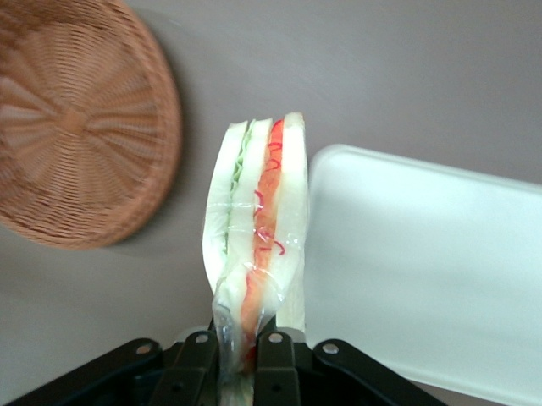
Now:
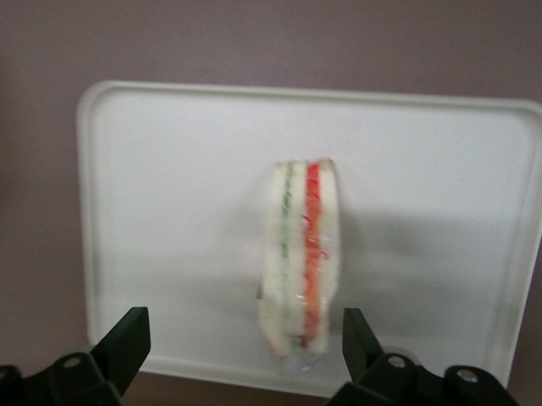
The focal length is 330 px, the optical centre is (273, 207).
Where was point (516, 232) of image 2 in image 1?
out of view
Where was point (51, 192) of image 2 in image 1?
hidden
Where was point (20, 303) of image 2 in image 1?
hidden
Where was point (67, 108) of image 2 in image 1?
hidden
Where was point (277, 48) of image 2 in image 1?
[476, 144]
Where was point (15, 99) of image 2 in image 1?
hidden
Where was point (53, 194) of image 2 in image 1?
hidden
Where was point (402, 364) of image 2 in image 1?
on the gripper
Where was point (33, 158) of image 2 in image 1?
hidden
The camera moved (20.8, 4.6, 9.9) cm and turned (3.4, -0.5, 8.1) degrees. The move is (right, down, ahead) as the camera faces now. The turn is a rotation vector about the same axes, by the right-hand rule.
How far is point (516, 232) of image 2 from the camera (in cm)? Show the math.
In image 1: out of view, so can't triangulate
Depth ~ 25.5 cm
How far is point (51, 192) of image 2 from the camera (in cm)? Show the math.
In image 1: hidden, so can't triangulate
Depth ~ 30.0 cm
